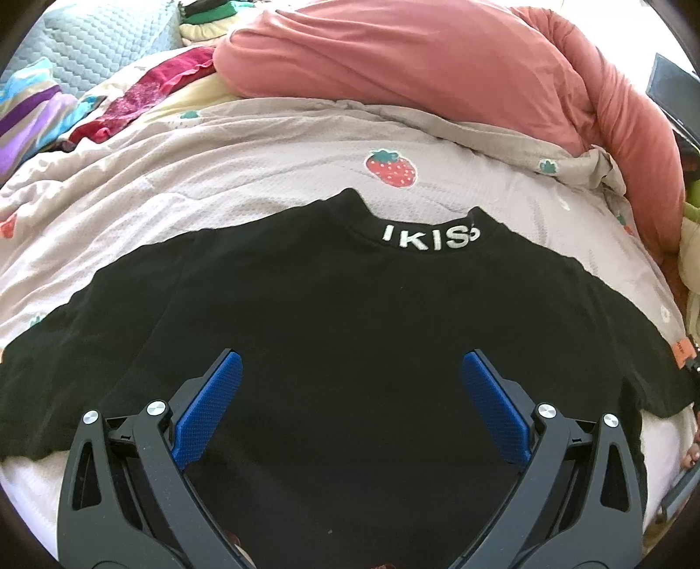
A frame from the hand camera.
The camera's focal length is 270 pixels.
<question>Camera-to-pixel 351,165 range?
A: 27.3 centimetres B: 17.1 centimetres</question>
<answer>A</answer>
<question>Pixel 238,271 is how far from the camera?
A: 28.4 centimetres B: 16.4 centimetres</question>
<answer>B</answer>
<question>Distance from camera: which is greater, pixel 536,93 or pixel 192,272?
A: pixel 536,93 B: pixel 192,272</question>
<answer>A</answer>
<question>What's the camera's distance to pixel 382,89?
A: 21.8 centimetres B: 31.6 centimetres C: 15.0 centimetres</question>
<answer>B</answer>
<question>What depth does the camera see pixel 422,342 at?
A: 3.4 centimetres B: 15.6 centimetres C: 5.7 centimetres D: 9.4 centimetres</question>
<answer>B</answer>
